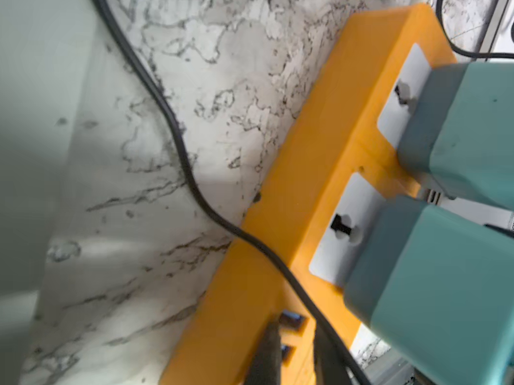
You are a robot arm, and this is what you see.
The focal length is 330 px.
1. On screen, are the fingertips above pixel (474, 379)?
Yes
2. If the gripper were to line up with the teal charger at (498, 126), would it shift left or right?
Right
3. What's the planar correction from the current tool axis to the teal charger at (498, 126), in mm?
Right by 66mm / up by 48mm
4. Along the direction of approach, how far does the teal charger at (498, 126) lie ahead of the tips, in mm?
Approximately 32mm
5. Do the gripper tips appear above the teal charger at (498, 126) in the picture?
No
